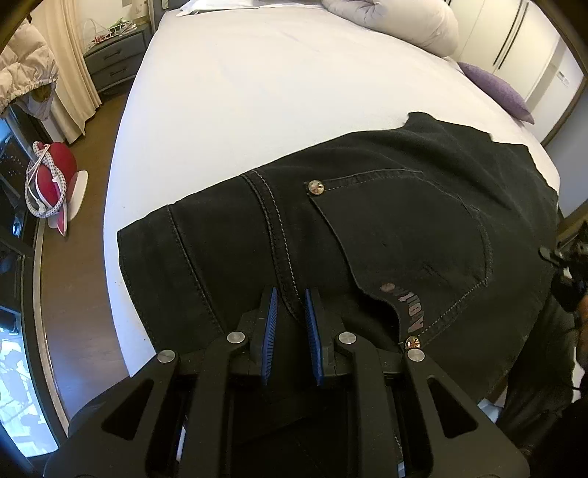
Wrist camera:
which one is more distant pixel (159, 280) or pixel (438, 268)
Format: JSON
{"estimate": "pixel (438, 268)"}
How far is pixel (304, 265) from where the picture was taken, in cm? Format: JSON
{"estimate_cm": 14.9}
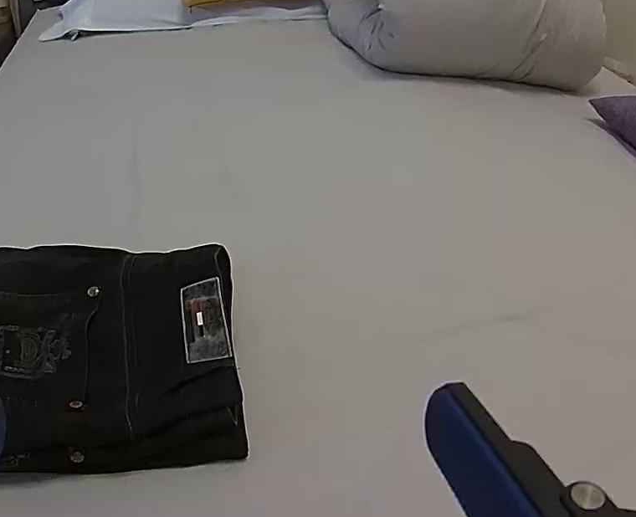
which one is more distant pixel (96, 148) or pixel (80, 500)
Format: JSON
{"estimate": "pixel (96, 148)"}
How far is pixel (628, 28) from where the picture was taken, in cm? Format: JSON
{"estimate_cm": 188.2}
